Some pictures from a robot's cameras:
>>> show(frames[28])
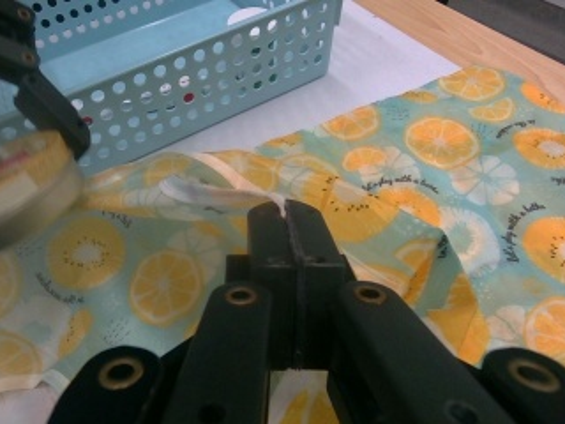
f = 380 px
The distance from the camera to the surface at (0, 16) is 0.160 m.
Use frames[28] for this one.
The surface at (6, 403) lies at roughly 0.197 m from the camera.
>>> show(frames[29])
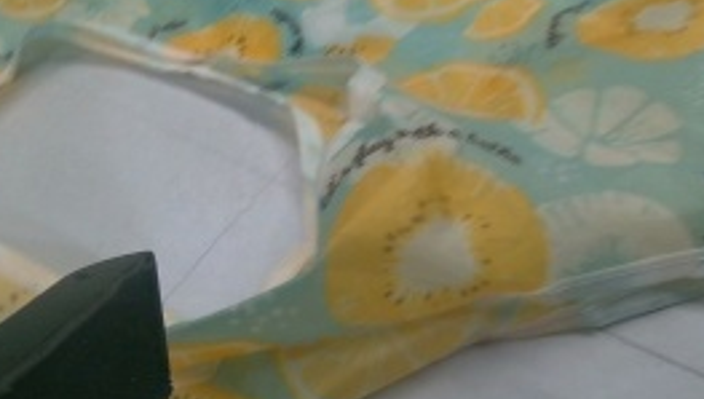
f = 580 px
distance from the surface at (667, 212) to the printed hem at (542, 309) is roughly 0.035 m
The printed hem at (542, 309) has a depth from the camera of 0.127 m.
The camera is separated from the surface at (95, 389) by 0.072 m.
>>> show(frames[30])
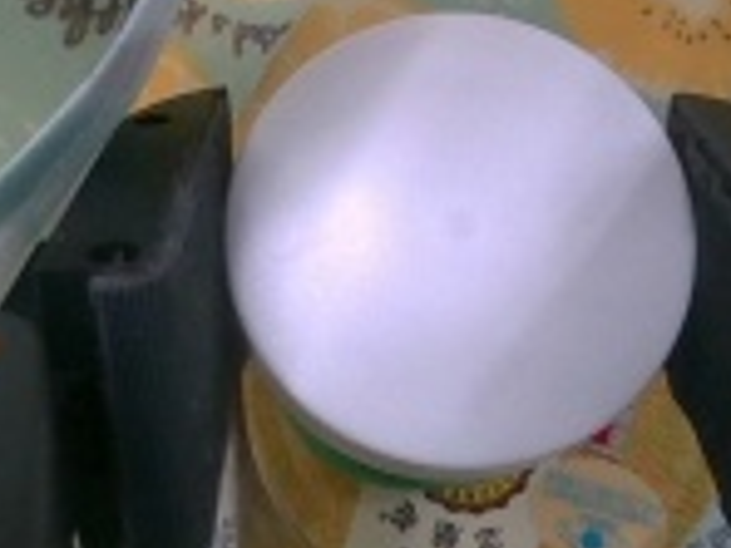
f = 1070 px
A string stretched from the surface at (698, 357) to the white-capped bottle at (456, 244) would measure 0.026 m.
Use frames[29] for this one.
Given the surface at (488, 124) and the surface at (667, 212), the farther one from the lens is the surface at (488, 124).
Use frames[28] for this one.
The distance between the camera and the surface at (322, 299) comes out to 0.082 m.
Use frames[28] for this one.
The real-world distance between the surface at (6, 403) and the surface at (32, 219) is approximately 0.132 m.
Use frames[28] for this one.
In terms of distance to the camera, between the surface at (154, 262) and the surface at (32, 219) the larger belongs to the surface at (154, 262).
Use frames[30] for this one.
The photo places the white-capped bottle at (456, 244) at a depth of 0.084 m.
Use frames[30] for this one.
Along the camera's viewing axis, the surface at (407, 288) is 0.083 m out.
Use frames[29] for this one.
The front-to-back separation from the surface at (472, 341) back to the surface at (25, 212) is 0.062 m.
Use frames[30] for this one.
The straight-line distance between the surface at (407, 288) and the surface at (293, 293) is 0.009 m.
